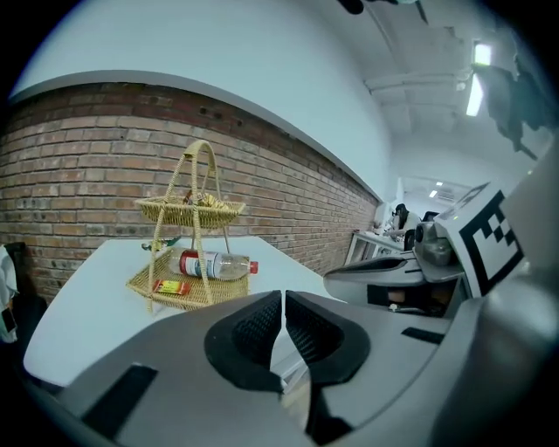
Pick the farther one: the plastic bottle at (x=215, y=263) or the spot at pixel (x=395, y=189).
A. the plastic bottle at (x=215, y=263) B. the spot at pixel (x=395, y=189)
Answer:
B.
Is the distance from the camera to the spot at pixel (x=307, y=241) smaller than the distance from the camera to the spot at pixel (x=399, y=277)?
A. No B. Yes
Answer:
A.
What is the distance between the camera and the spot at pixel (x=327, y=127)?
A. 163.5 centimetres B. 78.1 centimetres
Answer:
B.
